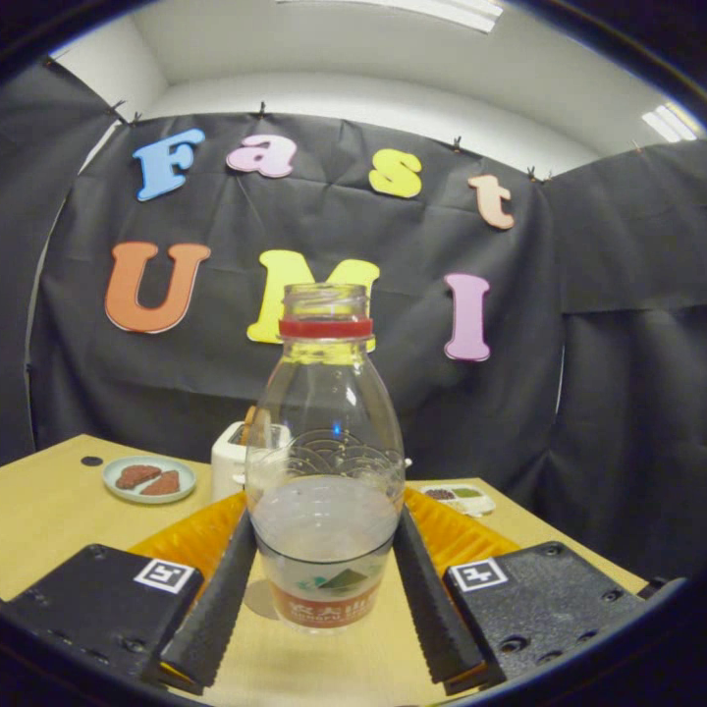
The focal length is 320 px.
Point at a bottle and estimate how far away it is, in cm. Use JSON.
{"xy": [326, 435], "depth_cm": 9.8}
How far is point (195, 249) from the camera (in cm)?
81.2
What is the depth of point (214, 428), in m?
0.80
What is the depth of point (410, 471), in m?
0.88
